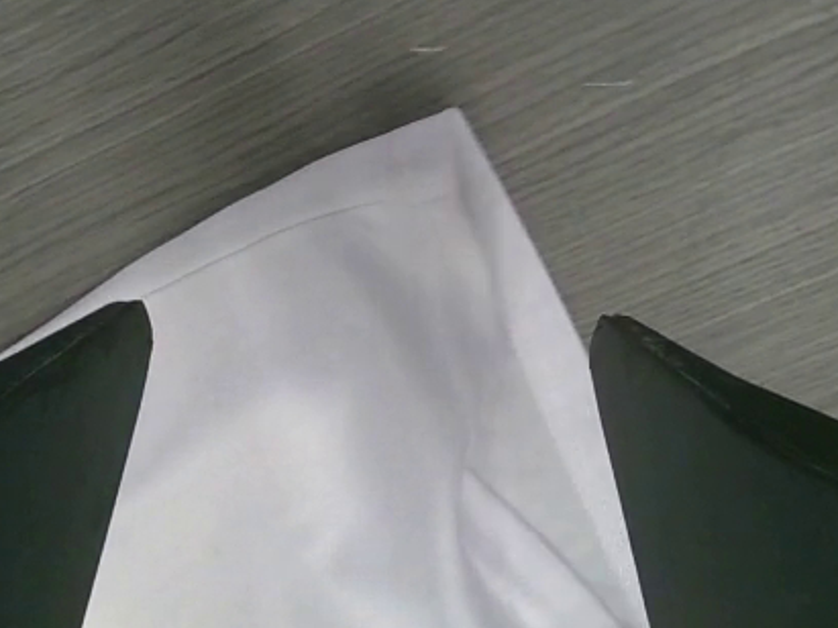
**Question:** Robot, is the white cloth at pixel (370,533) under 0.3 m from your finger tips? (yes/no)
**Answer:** yes

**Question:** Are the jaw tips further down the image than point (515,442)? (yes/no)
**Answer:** no

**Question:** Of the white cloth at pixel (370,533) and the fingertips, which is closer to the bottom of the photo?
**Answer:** the white cloth at pixel (370,533)

